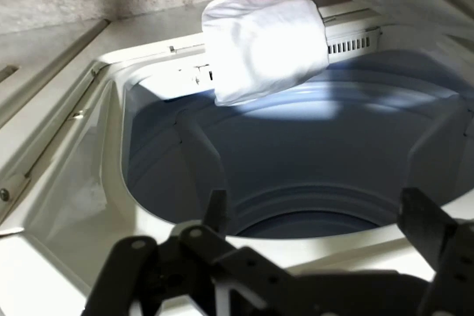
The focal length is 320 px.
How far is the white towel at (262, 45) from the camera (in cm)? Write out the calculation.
Physical size ≈ 19.8 cm
Edge pixels: (206, 55), (325, 36)
Size in the image = √((325 − 206)² + (55 − 36)²) = 121 px
Distance from the camera = focal length × physical size / size in the image = 320 × 19.8 / 121 = 52.4 cm
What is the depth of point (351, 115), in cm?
76.6
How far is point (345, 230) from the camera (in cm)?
90.8
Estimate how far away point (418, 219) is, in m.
0.134
